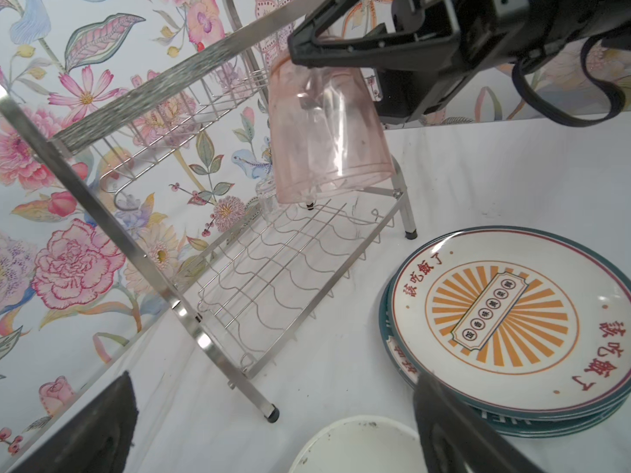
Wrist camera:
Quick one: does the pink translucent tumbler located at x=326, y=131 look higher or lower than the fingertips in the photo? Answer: higher
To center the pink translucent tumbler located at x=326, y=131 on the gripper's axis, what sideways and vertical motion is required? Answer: 1.2 in right and 2.3 in up
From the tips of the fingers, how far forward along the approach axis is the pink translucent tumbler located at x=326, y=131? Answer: 4.2 in
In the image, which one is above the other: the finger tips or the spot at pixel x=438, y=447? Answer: the finger tips
